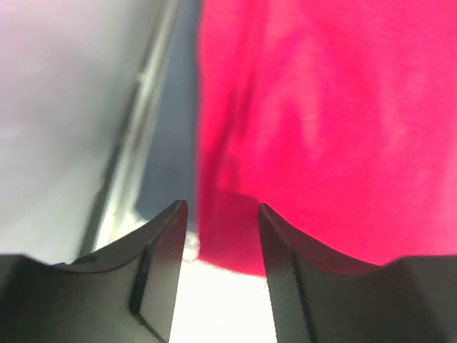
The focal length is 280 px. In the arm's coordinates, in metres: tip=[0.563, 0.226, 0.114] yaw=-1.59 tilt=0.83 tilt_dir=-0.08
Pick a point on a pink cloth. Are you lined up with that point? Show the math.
Pink cloth: pixel (329, 108)
Going straight down, the gripper lands at: (219, 205)
Offset right in the picture ≈ 0.064 m
Offset up in the picture ≈ 0.055 m
Picture right, in the arm's axes = (cos(yaw), sin(yaw)) = (cos(-1.59), sin(-1.59)) = (-0.019, -1.000)
Picture up, in the arm's axes = (-sin(yaw), cos(yaw)) = (1.000, -0.019)
Move = offset right * picture right + offset up * picture up = 0.064 * (-0.019, -1.000) + 0.055 * (1.000, -0.019) = (0.054, -0.065) m
New position = tip + move = (0.563, 0.226) + (0.054, -0.065) = (0.617, 0.161) m
Length of the move = sqrt(0.054^2 + (-0.065)^2) = 0.085 m
Lined up (within 0.02 m)? 0.085 >= 0.02, so no
